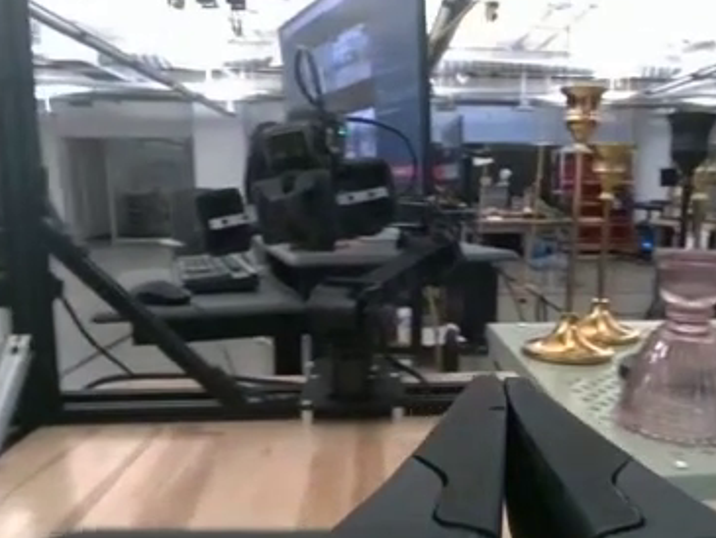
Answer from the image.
Range to pixel <405, 14>? -> 41.5 inches
Checking: how far is pixel <14, 167> from pixel <236, 59>? -> 183.4 inches
is pixel <14, 167> more distant from the lens than pixel <505, 130> -> No
I'm wondering how far pixel <556, 413> is from pixel <505, 130>. -> 202.8 inches
Which of the two, pixel <556, 413> or pixel <236, 59>, is further from the camera? -> Pixel <236, 59>
Could you check which is nearer to the camera, pixel <495, 346> or pixel <332, 417>? -> Pixel <495, 346>
